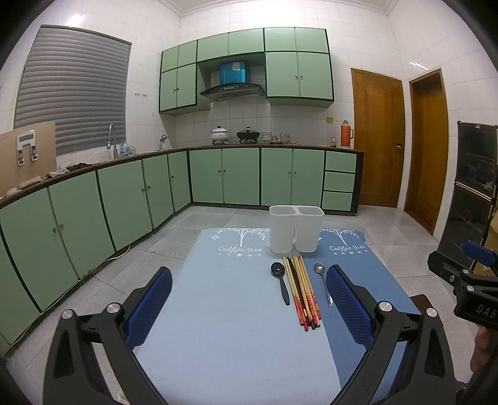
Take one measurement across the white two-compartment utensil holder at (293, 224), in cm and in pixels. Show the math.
Actual size ≈ 14.1 cm
Opposite edges: (270, 229), (320, 229)
Size in the image = 320 − 270 = 50 px
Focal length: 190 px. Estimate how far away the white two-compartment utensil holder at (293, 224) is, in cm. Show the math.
Distance = focal length × actual size / size in the image = 190 × 14.1 / 50 = 53.6 cm
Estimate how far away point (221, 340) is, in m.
0.28
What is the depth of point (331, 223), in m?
1.91
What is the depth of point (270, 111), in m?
2.36
